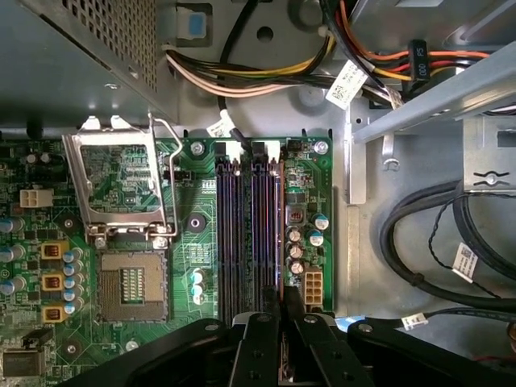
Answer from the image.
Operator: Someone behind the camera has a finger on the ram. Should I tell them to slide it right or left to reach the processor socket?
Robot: left
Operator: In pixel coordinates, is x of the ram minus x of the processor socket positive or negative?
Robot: positive
